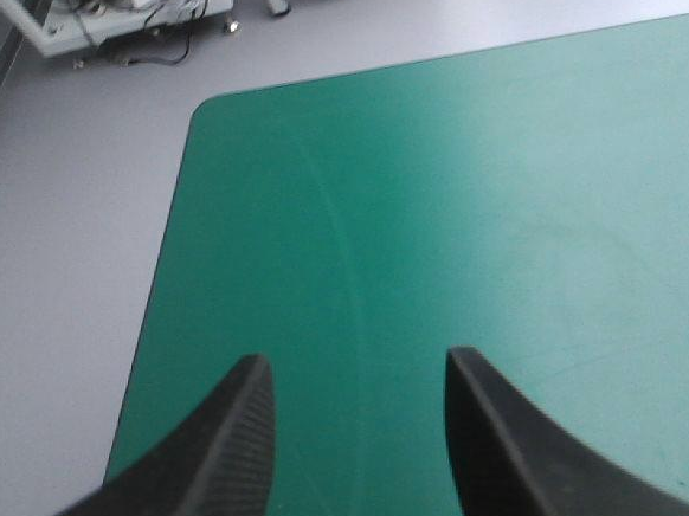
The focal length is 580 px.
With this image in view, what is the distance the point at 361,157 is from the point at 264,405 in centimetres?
46.5

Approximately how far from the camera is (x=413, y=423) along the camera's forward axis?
16.39 inches

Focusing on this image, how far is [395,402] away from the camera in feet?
1.401

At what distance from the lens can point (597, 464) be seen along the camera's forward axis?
7.6cm

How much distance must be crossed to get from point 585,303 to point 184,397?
1.038 feet

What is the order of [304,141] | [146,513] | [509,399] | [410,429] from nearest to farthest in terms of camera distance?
1. [146,513]
2. [509,399]
3. [410,429]
4. [304,141]

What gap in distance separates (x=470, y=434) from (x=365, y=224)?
42.1 cm

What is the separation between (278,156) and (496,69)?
232mm

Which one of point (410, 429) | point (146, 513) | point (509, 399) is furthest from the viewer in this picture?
point (410, 429)

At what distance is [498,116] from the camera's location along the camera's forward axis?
21.32 inches

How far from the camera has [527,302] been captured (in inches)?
17.34

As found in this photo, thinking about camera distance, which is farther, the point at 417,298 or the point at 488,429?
the point at 417,298

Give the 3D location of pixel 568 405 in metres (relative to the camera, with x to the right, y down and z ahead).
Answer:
(0.150, 0.099, 0.396)

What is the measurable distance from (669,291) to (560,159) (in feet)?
0.471

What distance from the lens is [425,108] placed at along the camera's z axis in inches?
22.43

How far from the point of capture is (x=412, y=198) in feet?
1.696

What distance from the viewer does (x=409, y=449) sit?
1.339ft

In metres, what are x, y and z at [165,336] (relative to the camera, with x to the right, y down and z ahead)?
(-0.153, 0.067, 0.508)

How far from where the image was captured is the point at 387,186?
0.531 metres

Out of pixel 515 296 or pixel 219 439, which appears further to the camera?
pixel 515 296

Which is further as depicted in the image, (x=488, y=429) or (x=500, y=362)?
(x=500, y=362)

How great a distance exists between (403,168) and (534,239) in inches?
5.44

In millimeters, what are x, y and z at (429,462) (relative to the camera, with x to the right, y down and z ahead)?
(57, 138, 401)
